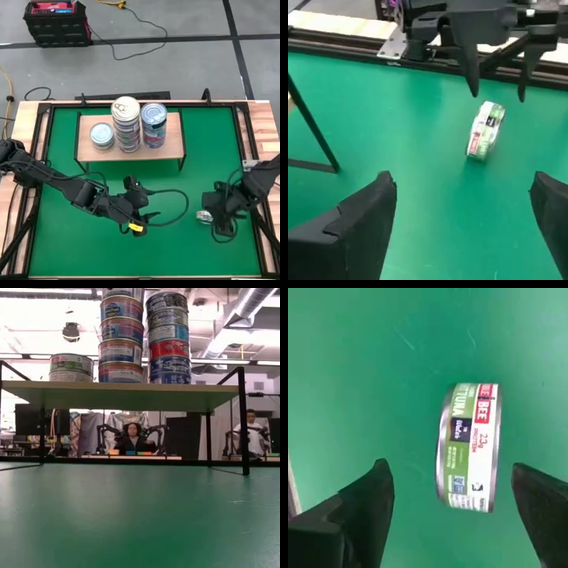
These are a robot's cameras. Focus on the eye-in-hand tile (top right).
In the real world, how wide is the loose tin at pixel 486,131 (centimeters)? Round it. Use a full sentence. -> The loose tin at pixel 486,131 is roughly 4 cm across.
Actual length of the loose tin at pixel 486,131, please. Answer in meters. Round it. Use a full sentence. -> The real-world length of the loose tin at pixel 486,131 comes to approximately 0.08 m.
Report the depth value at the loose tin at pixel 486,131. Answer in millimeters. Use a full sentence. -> The loose tin at pixel 486,131 lies at roughly 341 mm from the camera.
